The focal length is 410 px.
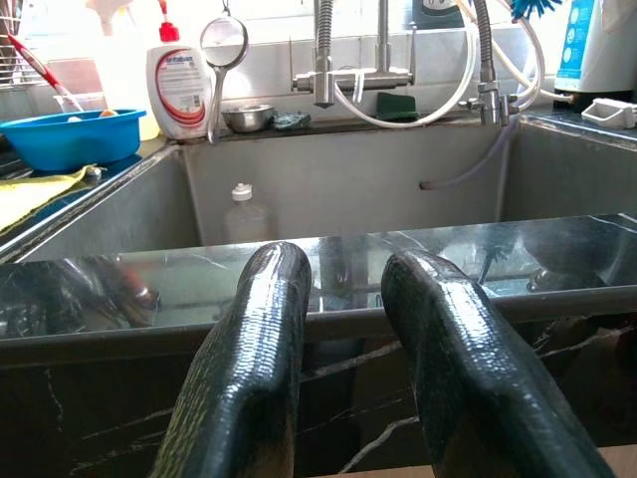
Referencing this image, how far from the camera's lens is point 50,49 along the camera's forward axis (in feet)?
1.95

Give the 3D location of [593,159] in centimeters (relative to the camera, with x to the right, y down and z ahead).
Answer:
(31.1, -8.8, 45.4)

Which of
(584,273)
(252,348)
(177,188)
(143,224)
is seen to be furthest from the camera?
(177,188)

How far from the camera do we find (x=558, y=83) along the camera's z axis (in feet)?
1.99

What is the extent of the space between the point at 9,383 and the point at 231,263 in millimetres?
106

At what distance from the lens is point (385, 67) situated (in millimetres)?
596

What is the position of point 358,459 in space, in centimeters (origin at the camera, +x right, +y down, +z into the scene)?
(1.8, 10.8, 19.4)

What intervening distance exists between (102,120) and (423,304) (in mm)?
480

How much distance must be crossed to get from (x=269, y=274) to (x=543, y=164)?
1.868ft

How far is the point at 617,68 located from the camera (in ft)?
1.71

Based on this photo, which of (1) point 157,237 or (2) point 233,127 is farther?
(2) point 233,127

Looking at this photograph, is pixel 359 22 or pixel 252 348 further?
pixel 359 22

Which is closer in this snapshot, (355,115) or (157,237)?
(157,237)

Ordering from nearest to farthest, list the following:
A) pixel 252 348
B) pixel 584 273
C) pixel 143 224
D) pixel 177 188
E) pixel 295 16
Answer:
pixel 252 348 < pixel 584 273 < pixel 143 224 < pixel 177 188 < pixel 295 16

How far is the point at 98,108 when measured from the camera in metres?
0.61

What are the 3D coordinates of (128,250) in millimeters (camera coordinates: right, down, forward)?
(-197, 13, 411)

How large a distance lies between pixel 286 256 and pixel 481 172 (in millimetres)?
627

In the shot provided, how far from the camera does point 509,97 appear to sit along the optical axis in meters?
0.50

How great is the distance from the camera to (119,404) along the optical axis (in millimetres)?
177

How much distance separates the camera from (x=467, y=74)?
2.032 feet

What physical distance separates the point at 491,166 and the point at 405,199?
0.14 metres

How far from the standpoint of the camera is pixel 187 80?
57.9cm

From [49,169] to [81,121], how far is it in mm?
74
